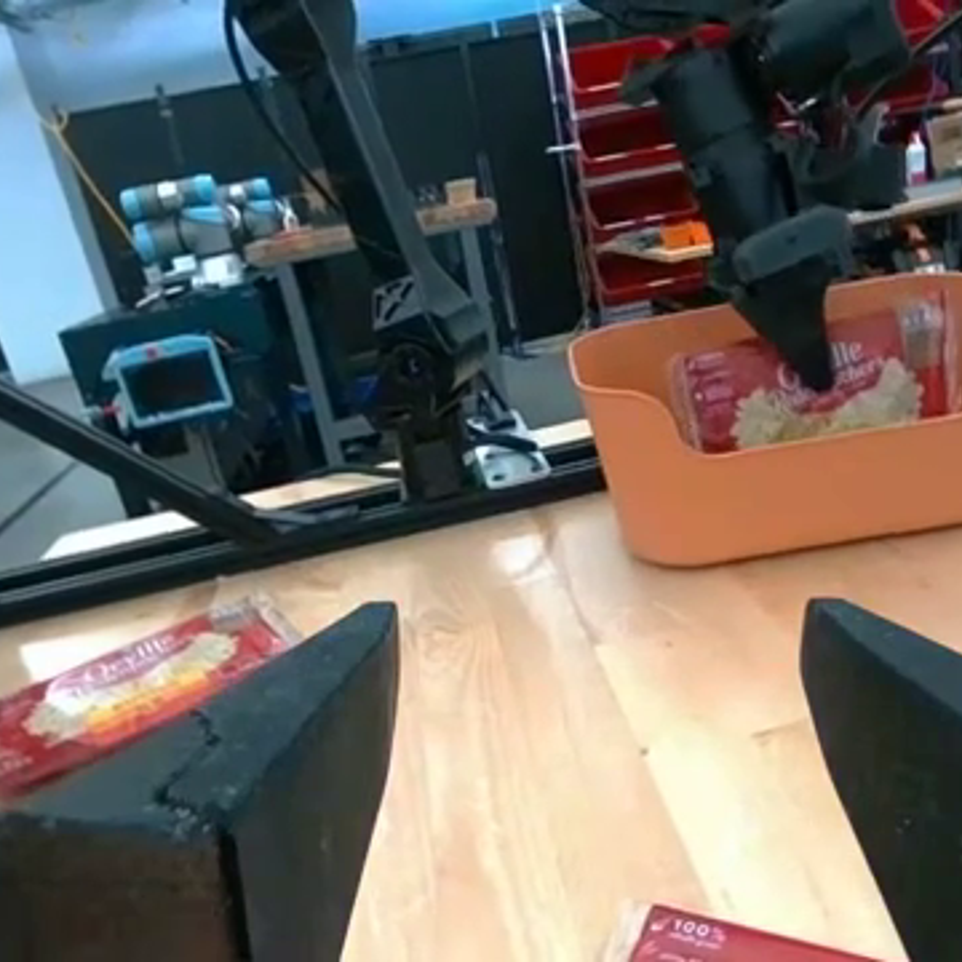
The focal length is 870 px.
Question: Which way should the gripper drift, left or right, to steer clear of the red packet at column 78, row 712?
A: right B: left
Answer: A

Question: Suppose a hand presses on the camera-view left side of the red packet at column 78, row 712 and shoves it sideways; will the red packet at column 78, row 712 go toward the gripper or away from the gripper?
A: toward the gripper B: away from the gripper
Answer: A

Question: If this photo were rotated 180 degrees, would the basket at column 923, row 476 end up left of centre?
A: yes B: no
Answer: A

